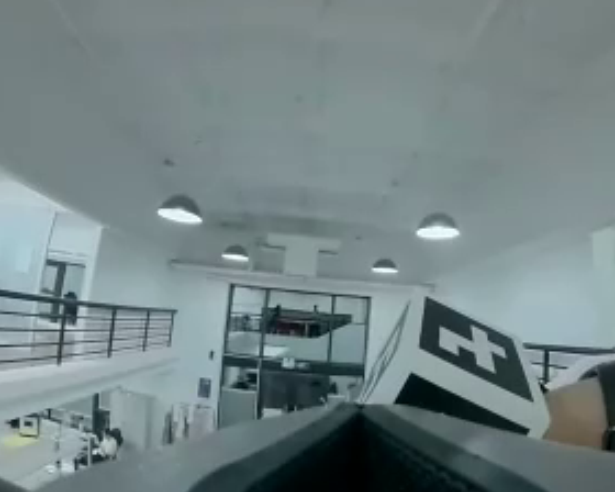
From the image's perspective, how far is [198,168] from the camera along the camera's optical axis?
506.3 cm

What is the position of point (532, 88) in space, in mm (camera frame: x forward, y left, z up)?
(2693, -2231, 1610)

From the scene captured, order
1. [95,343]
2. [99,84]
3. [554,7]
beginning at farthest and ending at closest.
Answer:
[95,343]
[99,84]
[554,7]

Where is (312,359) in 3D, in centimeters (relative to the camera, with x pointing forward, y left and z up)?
(744.1, -9.6, -261.5)

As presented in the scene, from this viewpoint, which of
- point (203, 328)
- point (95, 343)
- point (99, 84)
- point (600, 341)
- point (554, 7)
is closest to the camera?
point (554, 7)

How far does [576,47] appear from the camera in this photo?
2.082m

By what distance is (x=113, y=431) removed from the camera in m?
6.306

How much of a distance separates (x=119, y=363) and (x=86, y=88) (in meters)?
3.993

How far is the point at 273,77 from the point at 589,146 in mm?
3245

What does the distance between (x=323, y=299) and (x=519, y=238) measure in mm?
4937

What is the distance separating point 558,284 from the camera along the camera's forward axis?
3.172 meters

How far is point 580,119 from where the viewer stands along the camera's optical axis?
8.241 ft

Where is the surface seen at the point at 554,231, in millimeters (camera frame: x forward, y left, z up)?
(2945, -2609, 152)

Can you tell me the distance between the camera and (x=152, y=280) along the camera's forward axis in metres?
6.504

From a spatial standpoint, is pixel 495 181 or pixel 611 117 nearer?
pixel 611 117

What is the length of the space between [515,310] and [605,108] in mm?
2866

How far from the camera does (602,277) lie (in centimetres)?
257.3

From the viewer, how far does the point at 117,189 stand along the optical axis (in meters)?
4.651

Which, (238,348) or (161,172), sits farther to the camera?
(238,348)

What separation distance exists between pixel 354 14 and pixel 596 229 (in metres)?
2.948

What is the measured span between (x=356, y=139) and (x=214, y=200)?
10.434ft

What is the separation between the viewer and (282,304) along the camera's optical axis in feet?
25.284
